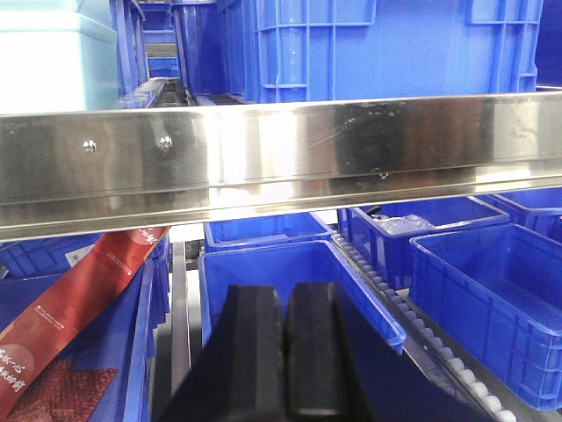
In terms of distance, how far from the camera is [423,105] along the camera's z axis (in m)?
0.395

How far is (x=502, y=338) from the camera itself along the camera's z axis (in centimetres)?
83.3

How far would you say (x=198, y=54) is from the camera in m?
0.798

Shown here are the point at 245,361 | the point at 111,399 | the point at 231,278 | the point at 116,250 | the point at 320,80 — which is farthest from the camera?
the point at 231,278

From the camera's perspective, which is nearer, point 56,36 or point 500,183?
point 56,36

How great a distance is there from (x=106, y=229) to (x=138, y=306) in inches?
20.94

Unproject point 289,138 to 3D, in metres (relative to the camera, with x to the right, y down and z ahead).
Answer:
(0.007, -0.050, 0.374)

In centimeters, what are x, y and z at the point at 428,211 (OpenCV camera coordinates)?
(46.5, 4.6, 137.6)

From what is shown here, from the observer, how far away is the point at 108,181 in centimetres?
34.6

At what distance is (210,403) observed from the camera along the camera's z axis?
7.2 cm

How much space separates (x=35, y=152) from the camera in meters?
0.325

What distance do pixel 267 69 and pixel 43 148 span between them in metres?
0.221

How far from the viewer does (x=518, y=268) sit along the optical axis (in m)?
1.148

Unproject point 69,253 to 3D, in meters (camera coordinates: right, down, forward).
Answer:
(-0.458, 0.123, 0.949)

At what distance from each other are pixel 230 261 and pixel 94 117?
29.99 inches

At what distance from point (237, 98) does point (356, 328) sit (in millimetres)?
565

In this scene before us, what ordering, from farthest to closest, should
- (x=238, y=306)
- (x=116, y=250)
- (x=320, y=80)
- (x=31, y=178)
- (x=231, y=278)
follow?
1. (x=231, y=278)
2. (x=116, y=250)
3. (x=320, y=80)
4. (x=31, y=178)
5. (x=238, y=306)

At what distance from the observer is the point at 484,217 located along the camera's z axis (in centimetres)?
122.2

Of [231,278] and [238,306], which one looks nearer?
[238,306]

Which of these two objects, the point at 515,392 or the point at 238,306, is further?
the point at 515,392

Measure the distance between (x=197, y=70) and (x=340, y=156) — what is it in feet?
1.657

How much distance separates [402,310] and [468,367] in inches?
7.28

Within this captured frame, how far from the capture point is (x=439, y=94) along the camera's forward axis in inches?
18.43
